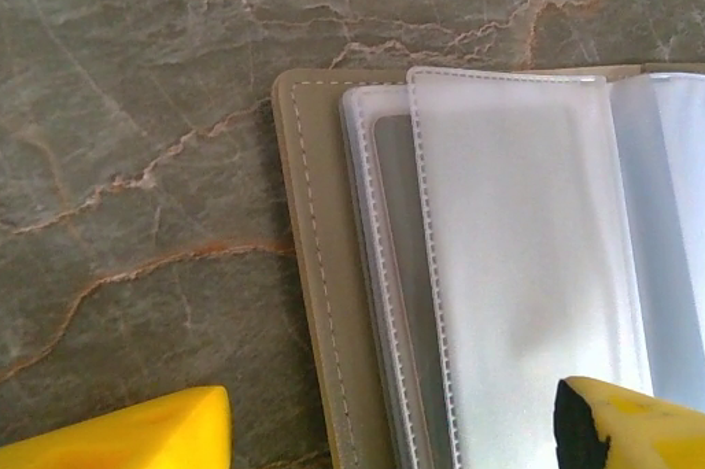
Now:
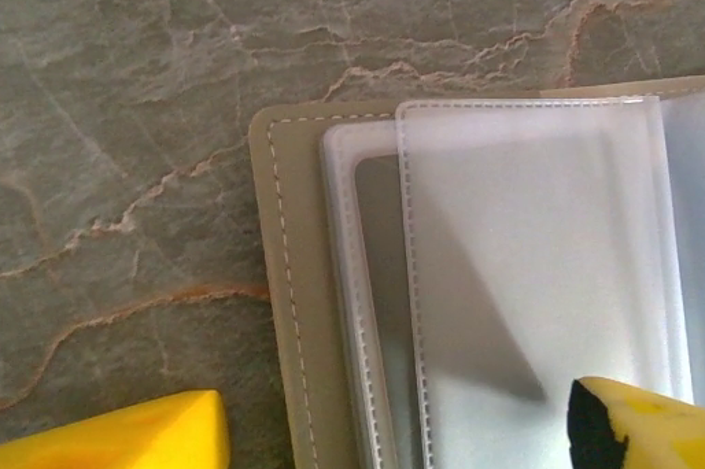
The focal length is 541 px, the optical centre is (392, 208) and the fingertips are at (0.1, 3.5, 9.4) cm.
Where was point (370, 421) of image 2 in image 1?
[395, 354]
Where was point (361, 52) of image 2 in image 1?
[359, 30]
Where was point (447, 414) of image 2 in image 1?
[464, 361]
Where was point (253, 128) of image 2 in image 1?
[277, 88]
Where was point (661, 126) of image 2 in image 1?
[609, 105]
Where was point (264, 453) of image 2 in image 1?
[285, 401]
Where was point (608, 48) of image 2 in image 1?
[559, 39]
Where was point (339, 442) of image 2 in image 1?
[363, 379]
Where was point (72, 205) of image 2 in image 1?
[91, 161]
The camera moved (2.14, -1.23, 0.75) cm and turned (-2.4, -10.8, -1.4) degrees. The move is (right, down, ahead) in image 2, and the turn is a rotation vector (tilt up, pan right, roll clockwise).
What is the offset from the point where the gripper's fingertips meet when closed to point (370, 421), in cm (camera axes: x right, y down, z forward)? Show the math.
In image 1: (395, 354)
Lens distortion: small
Corrected for the turn = (395, 354) rotated by (2.4, 10.8, 1.4) degrees = (494, 334)
Parallax in x = 494 - 370 = 124 px
Pixels from centre = 494 - 392 = 102 px
Depth = (focal length * move right - pixels from centre * move ahead) / parallax = (541 * 2.14 - 102 * 0.75) / 124 = (1157.74 - 76.5) / 124 = 1081.24 / 124 = 8.7 cm
Right of the camera = (x - centre x) * depth / focal length = (370 - 392) * 8.7 / 541 = -0.4 cm
Down from the camera = (y - centre y) * depth / focal length = (421 - 208) * 8.7 / 541 = 3.4 cm
Offset = (right, down, depth) - fingertips = (-0.4, 3.4, 8.7) - (0.1, 3.5, 9.4) = (-0.5, -0.1, -0.7) cm
Is that point where the fingertips would close? yes
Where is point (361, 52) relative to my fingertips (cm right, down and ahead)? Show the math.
In image 1: (359, 30)
Lens distortion: small
Corrected for the turn = (359, 30) rotated by (2.4, 10.8, 1.4) degrees = (466, 4)
Parallax in x = 466 - 361 = 105 px
Pixels from centre = 466 - 392 = 74 px
Depth = (focal length * move right - pixels from centre * move ahead) / parallax = (541 * 2.14 - 74 * 0.75) / 105 = (1157.74 - 55.5) / 105 = 1102.24 / 105 = 10.5 cm
Right of the camera = (x - centre x) * depth / focal length = (361 - 392) * 10.5 / 541 = -0.6 cm
Down from the camera = (y - centre y) * depth / focal length = (52 - 208) * 10.5 / 541 = -3.0 cm
Offset = (right, down, depth) - fingertips = (-0.6, -3.0, 10.5) - (0.1, 3.5, 9.4) = (-0.7, -6.5, 1.1) cm
Is that point where the fingertips would close? no
